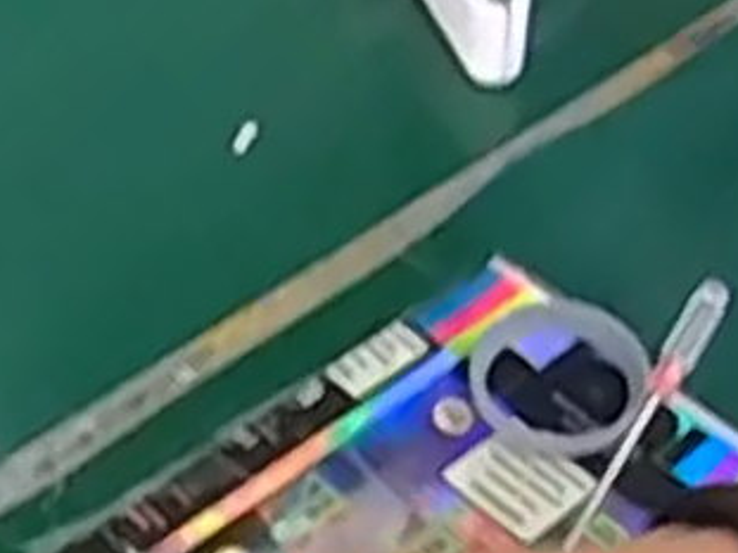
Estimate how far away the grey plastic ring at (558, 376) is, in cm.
57.9
